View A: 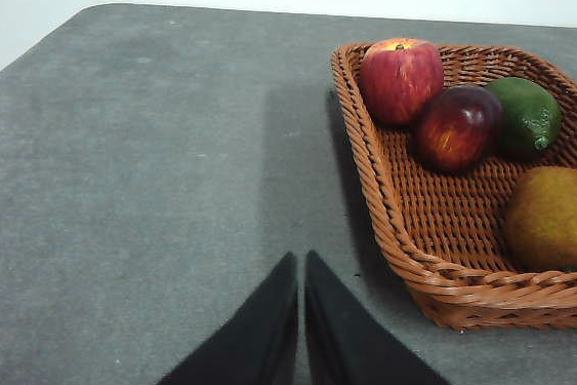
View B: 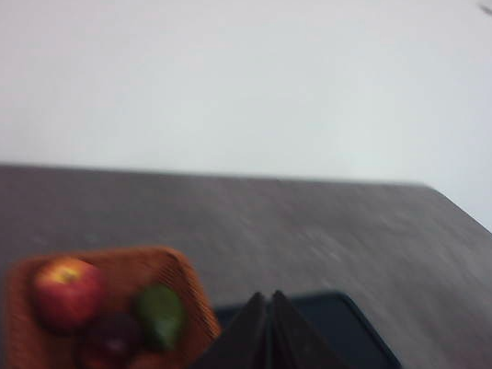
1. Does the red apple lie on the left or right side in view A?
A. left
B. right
B. right
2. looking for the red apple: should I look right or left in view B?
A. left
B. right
A. left
